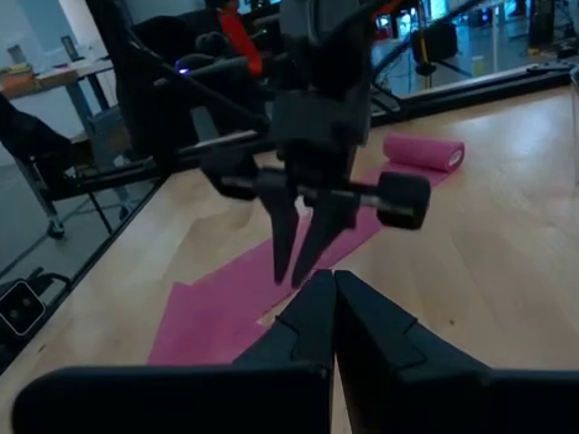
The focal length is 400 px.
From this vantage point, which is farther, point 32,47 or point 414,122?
point 32,47

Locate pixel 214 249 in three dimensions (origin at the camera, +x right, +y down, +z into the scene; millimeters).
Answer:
(-87, 38, 468)

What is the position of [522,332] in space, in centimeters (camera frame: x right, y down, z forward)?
(15.3, 7.6, 25.8)

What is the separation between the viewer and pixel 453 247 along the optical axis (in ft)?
1.170

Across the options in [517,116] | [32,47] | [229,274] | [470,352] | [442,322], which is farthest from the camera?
[32,47]

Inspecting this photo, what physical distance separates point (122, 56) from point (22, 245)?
2.612 m

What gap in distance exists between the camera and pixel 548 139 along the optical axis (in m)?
0.487

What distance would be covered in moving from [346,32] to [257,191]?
13.8cm

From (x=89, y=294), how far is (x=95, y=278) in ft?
0.115

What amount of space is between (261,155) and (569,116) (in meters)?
0.477

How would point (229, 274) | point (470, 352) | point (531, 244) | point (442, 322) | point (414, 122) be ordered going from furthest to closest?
1. point (414, 122)
2. point (229, 274)
3. point (531, 244)
4. point (442, 322)
5. point (470, 352)

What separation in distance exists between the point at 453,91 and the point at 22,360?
74.3 centimetres

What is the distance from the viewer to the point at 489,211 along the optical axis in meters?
0.391

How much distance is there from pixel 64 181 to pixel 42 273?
1.371ft

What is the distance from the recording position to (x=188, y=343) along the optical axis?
0.334 m

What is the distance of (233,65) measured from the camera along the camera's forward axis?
3.601ft

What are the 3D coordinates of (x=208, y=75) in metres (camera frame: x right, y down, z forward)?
(-0.224, -0.388, 1.102)

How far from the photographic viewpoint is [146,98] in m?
0.720

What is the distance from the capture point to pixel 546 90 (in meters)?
0.635

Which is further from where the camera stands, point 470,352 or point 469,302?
point 469,302

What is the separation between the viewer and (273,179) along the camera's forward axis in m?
0.325

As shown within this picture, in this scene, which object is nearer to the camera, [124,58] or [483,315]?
[483,315]

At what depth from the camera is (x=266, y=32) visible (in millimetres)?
1058
